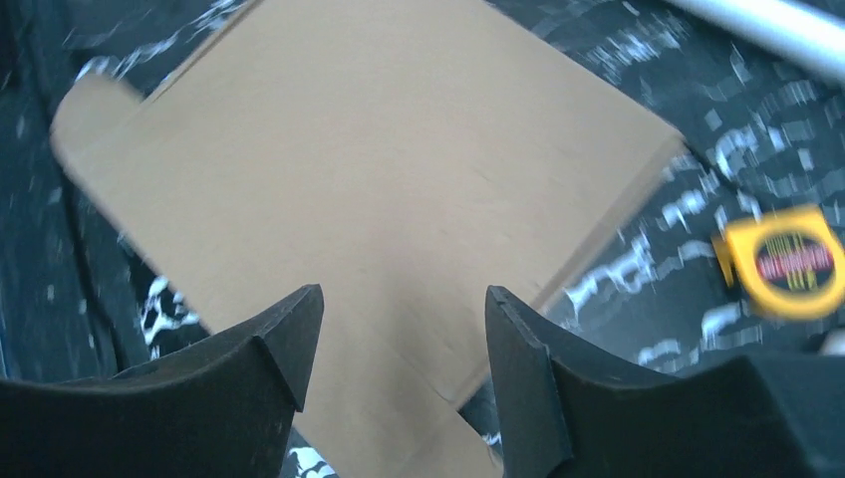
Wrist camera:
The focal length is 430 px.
Which direction, right or left, do you sweep the tape measure to get it farther from the gripper, as the camera sees it?
(1) left
(2) right
2
After giving the photo a quarter turn to the left, is the gripper above or below the tape measure?
(1) above
(2) below
2
